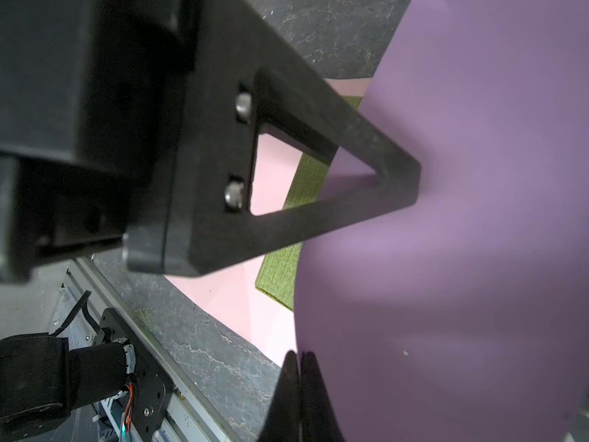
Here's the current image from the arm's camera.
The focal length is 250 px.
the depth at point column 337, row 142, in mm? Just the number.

77

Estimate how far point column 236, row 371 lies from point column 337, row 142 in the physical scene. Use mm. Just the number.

259

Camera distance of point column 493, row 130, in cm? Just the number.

9.5

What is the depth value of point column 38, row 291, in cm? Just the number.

51.3

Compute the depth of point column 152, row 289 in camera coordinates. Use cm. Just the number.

36.5

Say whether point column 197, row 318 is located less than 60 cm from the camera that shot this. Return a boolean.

True

